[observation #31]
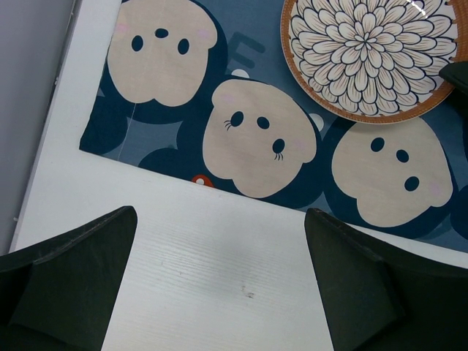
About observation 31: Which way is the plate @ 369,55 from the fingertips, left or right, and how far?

16.4cm to the right

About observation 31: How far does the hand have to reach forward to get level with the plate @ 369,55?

~23.8cm

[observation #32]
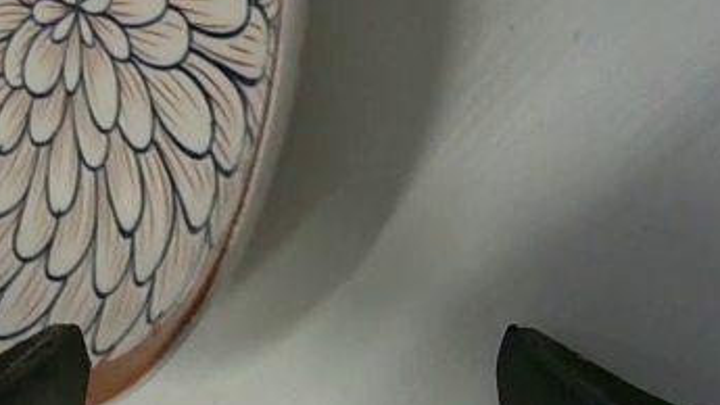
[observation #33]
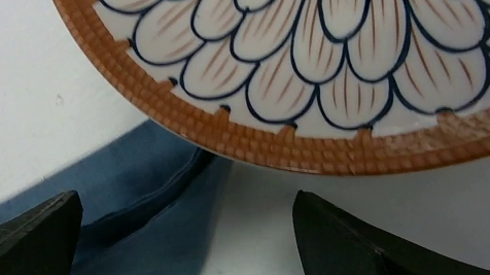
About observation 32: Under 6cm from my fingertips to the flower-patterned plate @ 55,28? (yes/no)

No

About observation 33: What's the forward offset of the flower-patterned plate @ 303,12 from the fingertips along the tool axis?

~4.0cm

